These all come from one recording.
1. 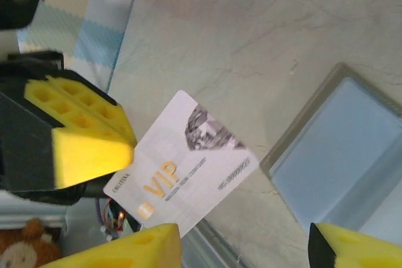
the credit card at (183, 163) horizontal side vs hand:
left
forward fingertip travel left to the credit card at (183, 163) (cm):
6.4
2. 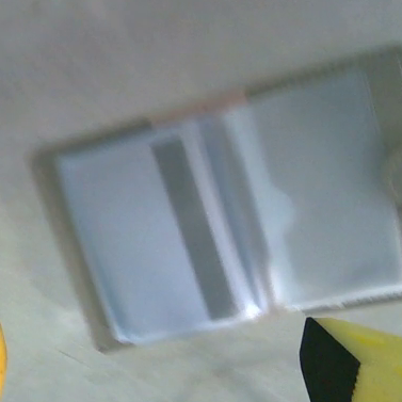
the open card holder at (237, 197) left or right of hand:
right
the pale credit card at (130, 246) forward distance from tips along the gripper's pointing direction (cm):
9.7
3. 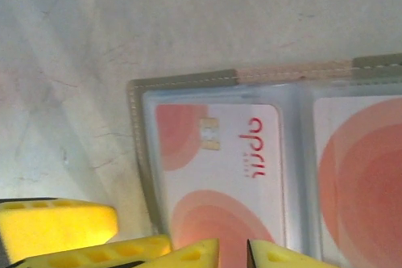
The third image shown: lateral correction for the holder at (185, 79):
left
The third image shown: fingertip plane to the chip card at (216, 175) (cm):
2.7
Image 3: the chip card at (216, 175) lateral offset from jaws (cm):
0.6 left
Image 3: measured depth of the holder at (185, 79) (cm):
13.2
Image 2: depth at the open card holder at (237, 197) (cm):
18.7
